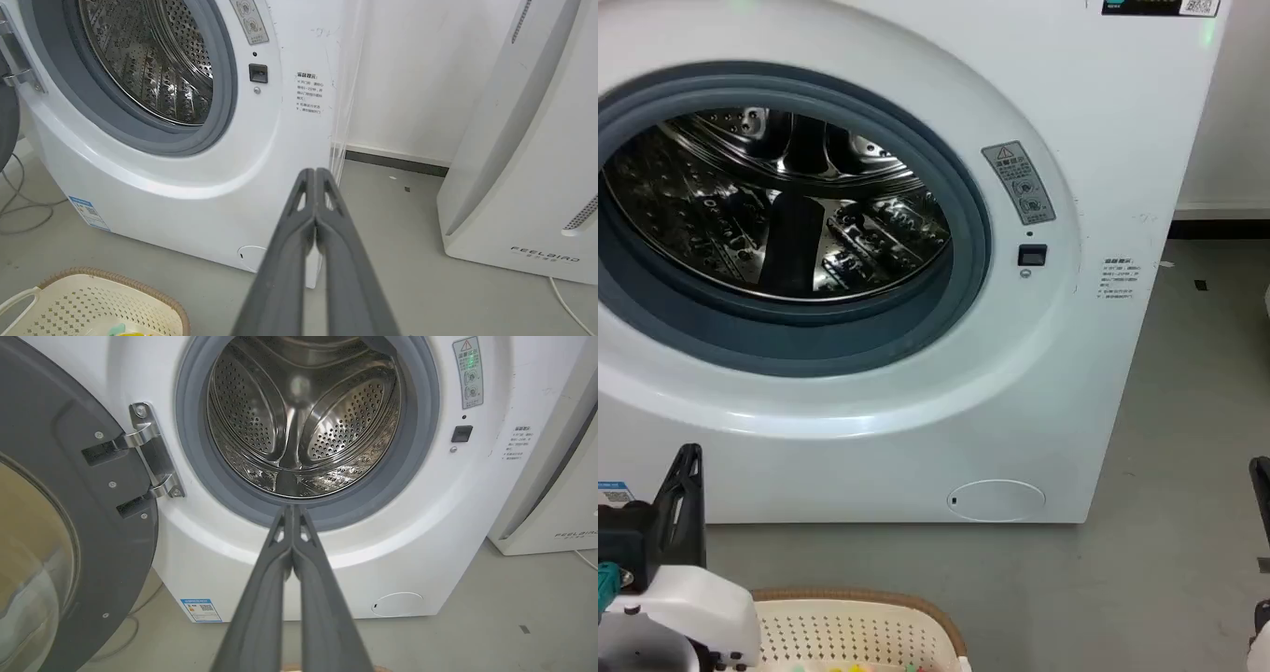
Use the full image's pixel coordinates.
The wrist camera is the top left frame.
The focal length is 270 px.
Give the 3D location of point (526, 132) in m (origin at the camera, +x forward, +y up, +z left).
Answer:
(0.442, 0.063, -0.402)

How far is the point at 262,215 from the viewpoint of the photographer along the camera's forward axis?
462 mm

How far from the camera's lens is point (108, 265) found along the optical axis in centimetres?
65.3

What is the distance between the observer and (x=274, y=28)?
0.877ft

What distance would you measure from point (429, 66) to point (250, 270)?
2.296ft

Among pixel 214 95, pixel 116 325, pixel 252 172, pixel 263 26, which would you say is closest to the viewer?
pixel 263 26

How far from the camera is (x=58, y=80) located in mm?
431

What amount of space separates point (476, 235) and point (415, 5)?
576 mm

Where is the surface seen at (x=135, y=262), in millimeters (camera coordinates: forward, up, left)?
(660, -230, 400)

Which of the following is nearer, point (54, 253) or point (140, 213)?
point (140, 213)

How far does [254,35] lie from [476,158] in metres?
0.52

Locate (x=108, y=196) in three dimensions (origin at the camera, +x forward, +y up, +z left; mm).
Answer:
(573, -60, 404)

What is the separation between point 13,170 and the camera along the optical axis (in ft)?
2.98

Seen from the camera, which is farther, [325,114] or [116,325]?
[116,325]

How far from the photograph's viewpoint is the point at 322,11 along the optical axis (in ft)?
0.81

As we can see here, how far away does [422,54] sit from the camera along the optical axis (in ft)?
2.28

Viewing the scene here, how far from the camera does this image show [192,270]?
0.65 m

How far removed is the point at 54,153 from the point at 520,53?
0.90 m

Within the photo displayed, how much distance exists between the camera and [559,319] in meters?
0.54

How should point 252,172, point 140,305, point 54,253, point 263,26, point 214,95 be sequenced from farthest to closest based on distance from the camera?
1. point 54,253
2. point 140,305
3. point 252,172
4. point 214,95
5. point 263,26

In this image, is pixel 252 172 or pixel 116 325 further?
pixel 116 325

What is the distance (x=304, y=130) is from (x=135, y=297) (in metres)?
0.43

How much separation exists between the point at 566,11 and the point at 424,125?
487 millimetres
